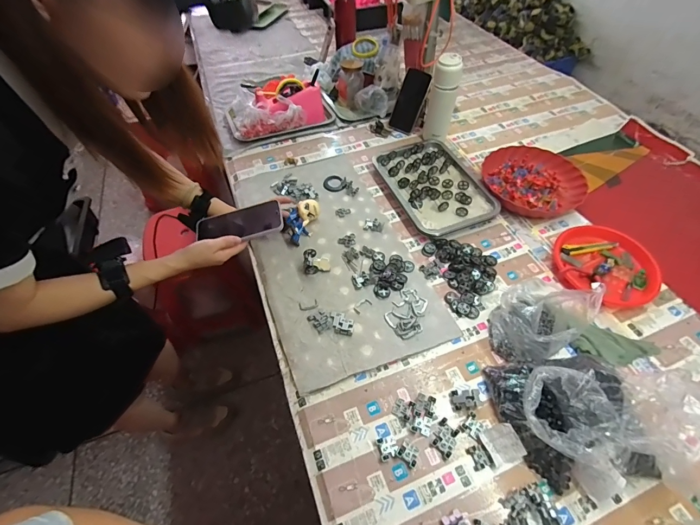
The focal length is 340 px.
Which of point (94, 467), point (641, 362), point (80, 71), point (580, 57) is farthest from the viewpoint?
point (580, 57)

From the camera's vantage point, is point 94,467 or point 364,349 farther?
point 94,467

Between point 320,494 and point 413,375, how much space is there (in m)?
0.228

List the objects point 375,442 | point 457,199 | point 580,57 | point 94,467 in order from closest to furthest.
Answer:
point 375,442, point 457,199, point 94,467, point 580,57

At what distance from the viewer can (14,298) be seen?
0.432m

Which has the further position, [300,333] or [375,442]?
[300,333]

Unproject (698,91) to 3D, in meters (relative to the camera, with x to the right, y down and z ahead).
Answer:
(1.675, -0.821, 1.656)

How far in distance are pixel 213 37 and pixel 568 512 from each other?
189.5 centimetres

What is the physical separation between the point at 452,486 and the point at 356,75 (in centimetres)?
103.7

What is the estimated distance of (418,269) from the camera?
28.71 inches

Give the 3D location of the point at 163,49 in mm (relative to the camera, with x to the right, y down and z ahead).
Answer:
(-227, -259, 417)

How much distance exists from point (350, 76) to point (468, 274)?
2.296 feet

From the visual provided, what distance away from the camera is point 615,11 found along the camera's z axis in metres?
1.820

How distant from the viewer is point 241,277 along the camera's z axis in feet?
4.478

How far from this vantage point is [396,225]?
0.805 m

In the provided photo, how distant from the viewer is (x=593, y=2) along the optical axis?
1895mm

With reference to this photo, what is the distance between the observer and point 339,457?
513 mm

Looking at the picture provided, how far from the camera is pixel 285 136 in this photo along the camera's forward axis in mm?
989

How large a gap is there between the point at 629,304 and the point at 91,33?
0.918 m

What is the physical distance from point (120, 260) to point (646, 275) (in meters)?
0.986

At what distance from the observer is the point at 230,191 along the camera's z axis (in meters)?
0.880

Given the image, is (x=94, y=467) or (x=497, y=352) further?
(x=94, y=467)

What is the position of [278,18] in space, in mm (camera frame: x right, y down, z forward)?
(-323, -1097, 1548)
